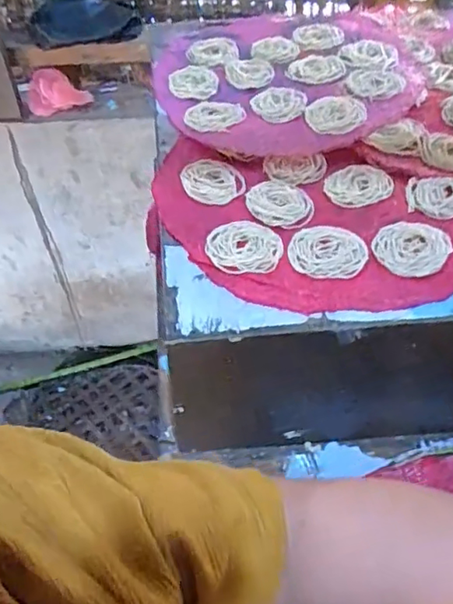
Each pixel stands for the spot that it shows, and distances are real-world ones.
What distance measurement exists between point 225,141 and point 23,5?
26.43 inches

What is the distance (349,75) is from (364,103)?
0.232 feet

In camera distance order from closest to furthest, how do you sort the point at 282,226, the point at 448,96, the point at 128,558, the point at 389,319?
the point at 128,558 < the point at 389,319 < the point at 282,226 < the point at 448,96

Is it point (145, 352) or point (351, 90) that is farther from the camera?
point (145, 352)

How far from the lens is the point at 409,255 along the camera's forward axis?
21.46 inches

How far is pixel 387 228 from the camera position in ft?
1.863

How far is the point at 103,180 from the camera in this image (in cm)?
120.4

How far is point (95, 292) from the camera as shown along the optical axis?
147.1 centimetres

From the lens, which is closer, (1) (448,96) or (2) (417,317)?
(2) (417,317)

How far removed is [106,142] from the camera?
112.0cm

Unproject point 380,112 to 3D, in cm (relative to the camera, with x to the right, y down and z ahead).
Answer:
(18.3, -22.7, 67.6)

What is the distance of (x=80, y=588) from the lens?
8.39 inches

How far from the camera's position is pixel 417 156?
2.080 ft

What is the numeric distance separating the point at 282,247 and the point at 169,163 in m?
0.177

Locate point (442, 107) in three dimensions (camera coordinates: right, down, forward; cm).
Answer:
(26.3, -23.9, 69.5)

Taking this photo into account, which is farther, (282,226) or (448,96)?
(448,96)

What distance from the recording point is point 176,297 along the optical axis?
0.509 meters

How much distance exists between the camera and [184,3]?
108.2 cm

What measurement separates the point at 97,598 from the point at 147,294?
1.319m

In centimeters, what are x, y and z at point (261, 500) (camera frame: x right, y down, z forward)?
(1.8, 10.8, 30.3)

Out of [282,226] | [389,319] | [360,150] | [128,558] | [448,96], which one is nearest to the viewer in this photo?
[128,558]

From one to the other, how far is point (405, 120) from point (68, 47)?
634mm

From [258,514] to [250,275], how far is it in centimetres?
27.2
